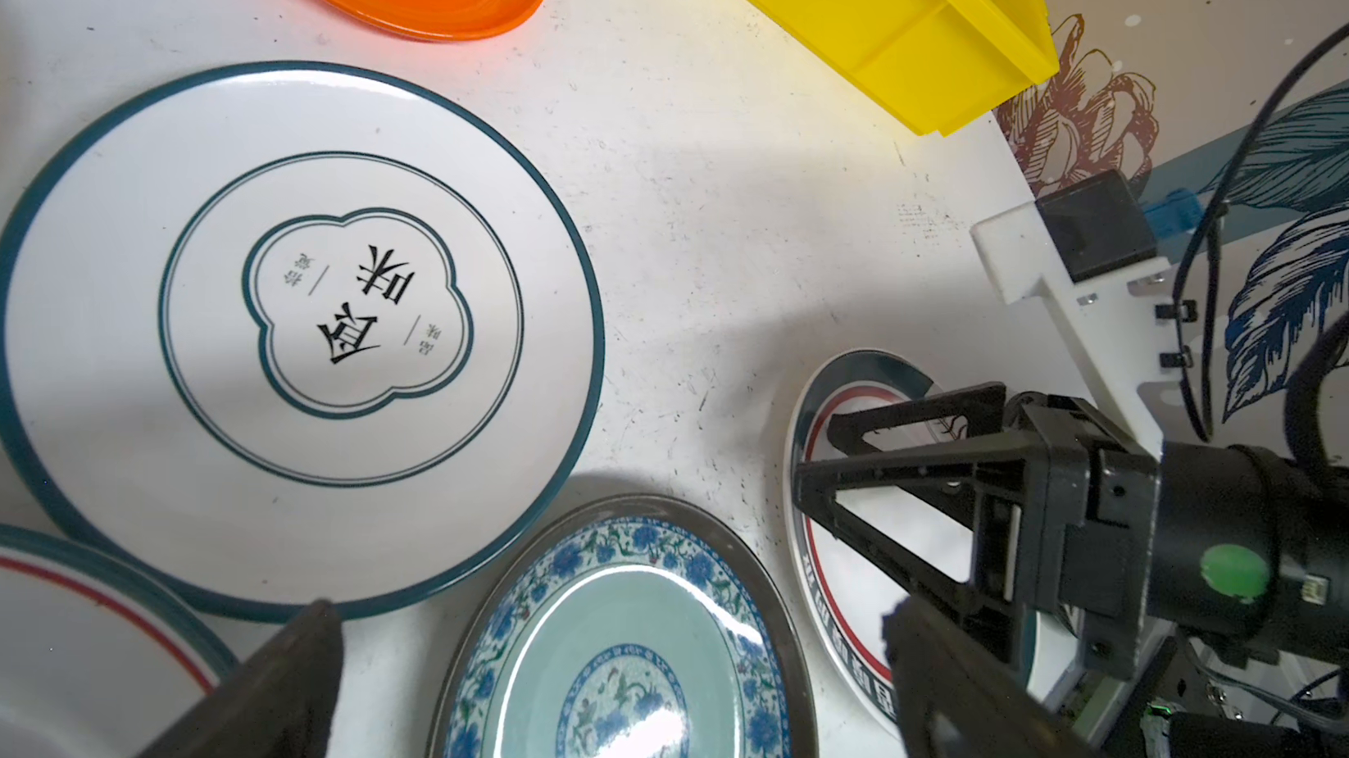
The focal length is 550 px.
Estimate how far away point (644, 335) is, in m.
0.263
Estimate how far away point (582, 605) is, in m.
0.202
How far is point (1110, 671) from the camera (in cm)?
16.4
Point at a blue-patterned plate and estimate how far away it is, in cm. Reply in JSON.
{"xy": [629, 695], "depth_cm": 20.0}
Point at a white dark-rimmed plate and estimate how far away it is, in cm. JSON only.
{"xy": [296, 329], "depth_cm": 18.5}
